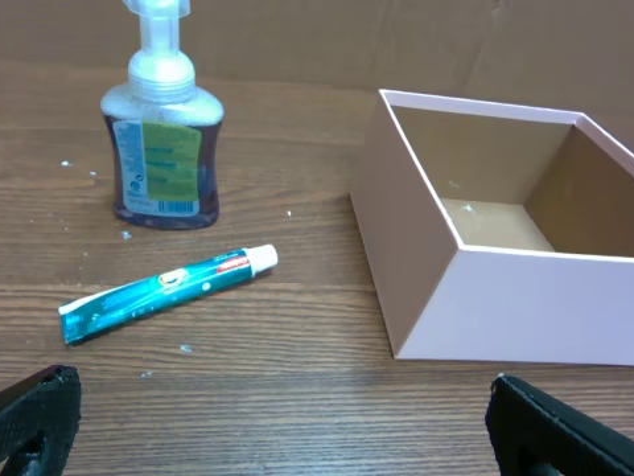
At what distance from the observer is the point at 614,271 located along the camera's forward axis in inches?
9.49

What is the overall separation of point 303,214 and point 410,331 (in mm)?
156

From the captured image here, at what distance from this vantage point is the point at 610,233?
351mm

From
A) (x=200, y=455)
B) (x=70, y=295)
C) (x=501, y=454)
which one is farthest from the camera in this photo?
(x=70, y=295)

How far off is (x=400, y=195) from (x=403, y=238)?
0.030 metres

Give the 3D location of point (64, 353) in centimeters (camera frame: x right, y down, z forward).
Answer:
(-15.0, 6.9, 24.1)

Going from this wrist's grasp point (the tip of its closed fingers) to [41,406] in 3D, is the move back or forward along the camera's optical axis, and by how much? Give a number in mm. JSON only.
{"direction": "back", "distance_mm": 17}

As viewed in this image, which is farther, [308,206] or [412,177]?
[308,206]

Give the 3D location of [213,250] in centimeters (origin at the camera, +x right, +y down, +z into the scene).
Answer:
(-8.1, 1.0, 32.7)

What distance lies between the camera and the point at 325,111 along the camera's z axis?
1.784 ft

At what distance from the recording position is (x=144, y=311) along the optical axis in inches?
10.36

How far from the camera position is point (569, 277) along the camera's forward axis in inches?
9.44

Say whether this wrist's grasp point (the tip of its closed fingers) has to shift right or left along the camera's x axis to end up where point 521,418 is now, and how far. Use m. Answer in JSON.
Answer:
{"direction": "right", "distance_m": 0.048}

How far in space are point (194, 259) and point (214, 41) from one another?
0.354m

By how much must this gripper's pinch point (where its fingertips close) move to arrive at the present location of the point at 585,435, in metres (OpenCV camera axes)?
(0.051, -0.003, -0.025)

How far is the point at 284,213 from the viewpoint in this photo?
14.84 inches

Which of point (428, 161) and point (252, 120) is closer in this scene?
point (428, 161)

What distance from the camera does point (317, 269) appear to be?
0.334 metres

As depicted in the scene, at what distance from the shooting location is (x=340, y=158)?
466mm

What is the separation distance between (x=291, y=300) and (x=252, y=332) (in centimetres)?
4.0

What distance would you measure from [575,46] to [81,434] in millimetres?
745

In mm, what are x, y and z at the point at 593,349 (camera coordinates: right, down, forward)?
(183, 74, 299)

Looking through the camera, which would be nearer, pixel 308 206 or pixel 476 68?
pixel 308 206

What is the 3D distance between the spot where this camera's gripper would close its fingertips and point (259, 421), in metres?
0.160

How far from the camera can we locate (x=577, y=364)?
1.031 ft

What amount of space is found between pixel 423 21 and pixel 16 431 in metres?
0.626

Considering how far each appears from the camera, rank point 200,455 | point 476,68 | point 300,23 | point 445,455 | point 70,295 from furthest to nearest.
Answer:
point 476,68 > point 300,23 > point 70,295 > point 445,455 > point 200,455
